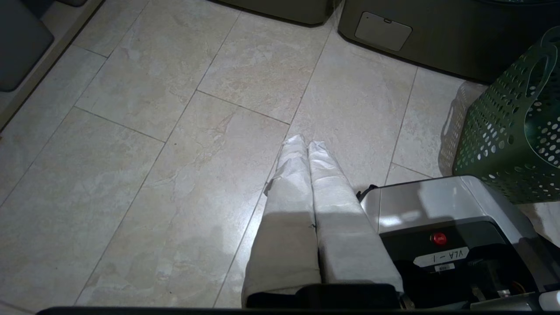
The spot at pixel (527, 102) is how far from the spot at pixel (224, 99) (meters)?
0.799

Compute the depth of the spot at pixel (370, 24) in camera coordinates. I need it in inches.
36.2

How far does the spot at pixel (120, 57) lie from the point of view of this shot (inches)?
38.7

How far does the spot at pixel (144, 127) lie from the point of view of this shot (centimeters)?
90.4

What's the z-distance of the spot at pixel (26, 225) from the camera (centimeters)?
80.2

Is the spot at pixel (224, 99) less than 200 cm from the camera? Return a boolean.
true

